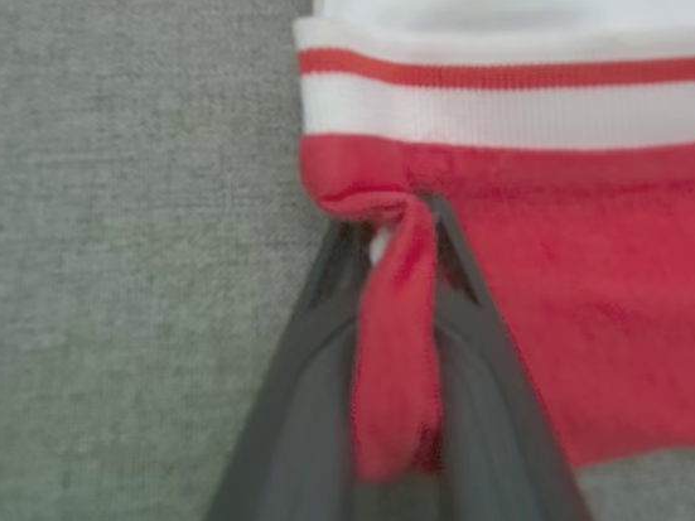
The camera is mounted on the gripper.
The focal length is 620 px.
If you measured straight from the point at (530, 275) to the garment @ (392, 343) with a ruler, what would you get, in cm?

~2.7cm

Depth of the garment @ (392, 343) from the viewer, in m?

~0.076m

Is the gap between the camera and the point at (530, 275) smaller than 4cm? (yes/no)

no

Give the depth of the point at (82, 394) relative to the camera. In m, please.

~0.091m

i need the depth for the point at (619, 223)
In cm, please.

~9.3cm

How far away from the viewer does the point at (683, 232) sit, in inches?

~3.6in

